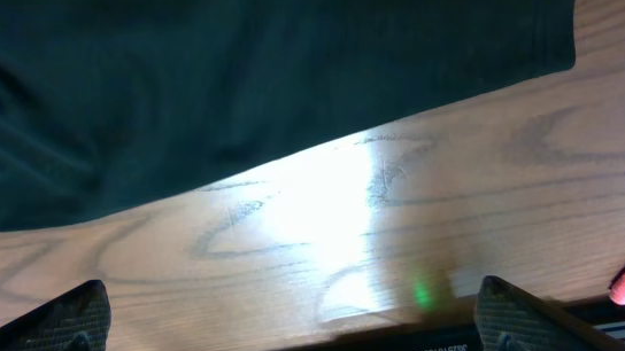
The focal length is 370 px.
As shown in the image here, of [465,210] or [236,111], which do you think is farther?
[465,210]

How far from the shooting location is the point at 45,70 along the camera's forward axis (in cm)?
18.1

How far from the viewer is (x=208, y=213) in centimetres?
25.7

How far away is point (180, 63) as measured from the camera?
0.186m

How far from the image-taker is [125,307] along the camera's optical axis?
0.321m

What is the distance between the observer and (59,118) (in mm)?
196

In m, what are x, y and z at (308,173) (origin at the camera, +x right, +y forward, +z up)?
(-0.003, 0.239, 0.001)

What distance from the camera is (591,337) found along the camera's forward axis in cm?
6.8

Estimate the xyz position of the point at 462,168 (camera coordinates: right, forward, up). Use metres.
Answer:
(0.094, 0.241, 0.005)

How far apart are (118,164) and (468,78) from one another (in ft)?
0.660

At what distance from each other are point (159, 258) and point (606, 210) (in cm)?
32.4

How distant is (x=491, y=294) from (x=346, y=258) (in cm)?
20.3

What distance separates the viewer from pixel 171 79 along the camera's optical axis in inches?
7.49

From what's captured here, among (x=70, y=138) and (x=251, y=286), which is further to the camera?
(x=251, y=286)

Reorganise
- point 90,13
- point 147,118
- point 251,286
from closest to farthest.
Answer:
point 90,13 → point 147,118 → point 251,286

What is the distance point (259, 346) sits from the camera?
362mm

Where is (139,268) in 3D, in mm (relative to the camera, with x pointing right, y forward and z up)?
(-138, 290, -75)

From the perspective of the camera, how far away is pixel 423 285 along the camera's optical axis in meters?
0.311

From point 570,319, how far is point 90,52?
0.212 metres

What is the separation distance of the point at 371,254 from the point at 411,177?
0.075 m

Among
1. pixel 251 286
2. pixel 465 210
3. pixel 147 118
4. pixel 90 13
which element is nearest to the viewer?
pixel 90 13

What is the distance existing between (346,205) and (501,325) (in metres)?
0.174
